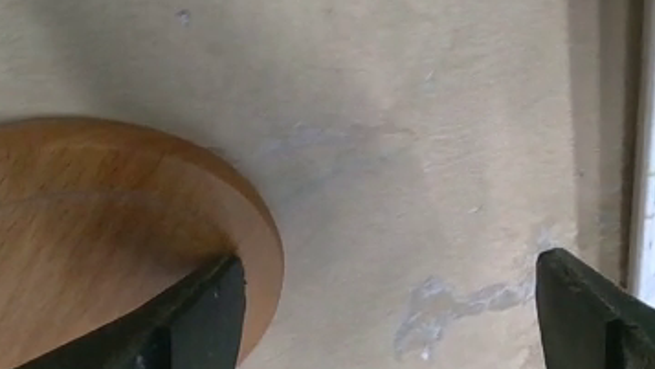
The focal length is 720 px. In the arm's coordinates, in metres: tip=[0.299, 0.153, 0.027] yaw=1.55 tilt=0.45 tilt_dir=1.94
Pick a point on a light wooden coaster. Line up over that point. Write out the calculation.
Light wooden coaster: at (19, 235)
Where the gripper would land: (349, 201)
Error right in the picture ≈ -0.063 m
Error up in the picture ≈ 0.023 m, ignoring height (the point only appears below the landing spot because of the viewpoint)
Picture right, in the arm's axes = (cos(yaw), sin(yaw)) = (cos(1.55), sin(1.55)) = (0.021, 1.000)
Picture up, in the arm's axes = (-sin(yaw), cos(yaw)) = (-1.000, 0.021)
Move = error right × picture right + error up × picture up = -0.063 × (0.021, 1.000) + 0.023 × (-1.000, 0.021) = (-0.024, -0.063) m
New position = tip + move = (0.299, 0.153) + (-0.024, -0.063) = (0.275, 0.090) m
Length of the move = √((-0.024)² + (-0.063)²) = 0.067 m
Lined up before the move (within 0.02 m)? 0.067 ≥ 0.02, so no
